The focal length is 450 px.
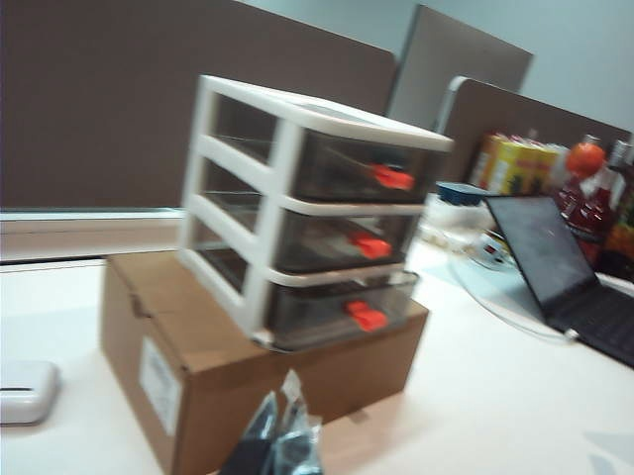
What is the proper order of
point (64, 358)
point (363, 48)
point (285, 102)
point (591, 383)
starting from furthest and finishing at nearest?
point (363, 48), point (591, 383), point (64, 358), point (285, 102)

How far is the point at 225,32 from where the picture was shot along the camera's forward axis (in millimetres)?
655

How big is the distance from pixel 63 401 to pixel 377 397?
25.6 centimetres

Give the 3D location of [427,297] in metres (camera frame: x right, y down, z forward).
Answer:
(0.149, 0.086, 0.659)

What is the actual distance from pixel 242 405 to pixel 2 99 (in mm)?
498

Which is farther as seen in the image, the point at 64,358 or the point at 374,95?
the point at 374,95

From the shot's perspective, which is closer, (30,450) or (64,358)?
(30,450)

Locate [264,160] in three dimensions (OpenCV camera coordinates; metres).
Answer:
(-0.043, -0.055, 0.319)

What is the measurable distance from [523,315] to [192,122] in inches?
22.66

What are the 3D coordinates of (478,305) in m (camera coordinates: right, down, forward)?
(0.228, 0.099, 0.671)

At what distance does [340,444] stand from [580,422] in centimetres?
26.2

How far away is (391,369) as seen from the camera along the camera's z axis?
1.352ft

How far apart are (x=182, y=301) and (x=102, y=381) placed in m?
0.107

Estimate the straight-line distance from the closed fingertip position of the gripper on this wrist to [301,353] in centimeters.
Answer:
23.7

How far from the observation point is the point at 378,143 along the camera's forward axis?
30.4 centimetres

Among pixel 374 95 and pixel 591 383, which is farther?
pixel 374 95

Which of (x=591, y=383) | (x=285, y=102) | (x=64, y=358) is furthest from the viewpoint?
(x=591, y=383)

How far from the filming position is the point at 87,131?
0.610 m

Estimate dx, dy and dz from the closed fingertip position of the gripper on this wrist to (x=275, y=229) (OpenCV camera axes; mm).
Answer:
(-23, -44, 194)

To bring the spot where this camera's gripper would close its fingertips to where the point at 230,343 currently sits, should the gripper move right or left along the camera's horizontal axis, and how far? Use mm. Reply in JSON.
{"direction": "left", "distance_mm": 54}

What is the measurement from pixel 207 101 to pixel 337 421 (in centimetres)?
28.2

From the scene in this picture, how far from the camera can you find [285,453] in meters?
0.081

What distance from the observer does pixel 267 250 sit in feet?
0.966

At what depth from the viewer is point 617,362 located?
59.5 centimetres

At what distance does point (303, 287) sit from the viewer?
0.310m

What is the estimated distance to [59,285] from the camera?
1.577 feet

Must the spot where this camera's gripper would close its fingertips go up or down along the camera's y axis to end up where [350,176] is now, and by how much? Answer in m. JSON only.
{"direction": "up", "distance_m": 0.080}
